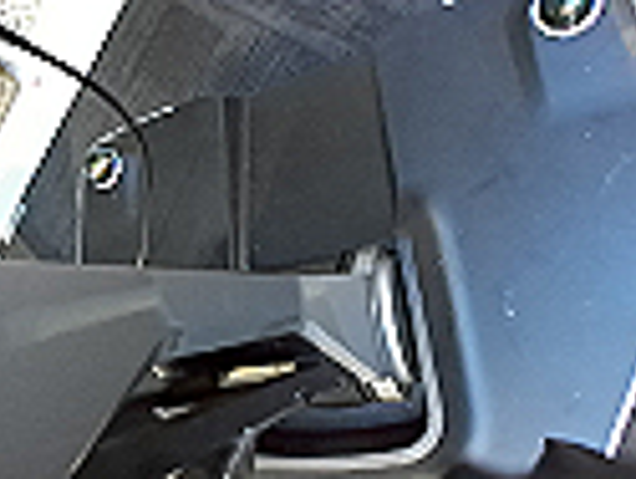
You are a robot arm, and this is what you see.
Operator: Work out how far pixel <38, 124> is from the camera's viewpoint.
Robot: approximately 86.0 cm
Operator: Camera-to-pixel <139, 89> range?
Robot: approximately 91.9 cm
Operator: How far is pixel <33, 94> from me, looking through this camera?
Robot: approximately 87.0 cm
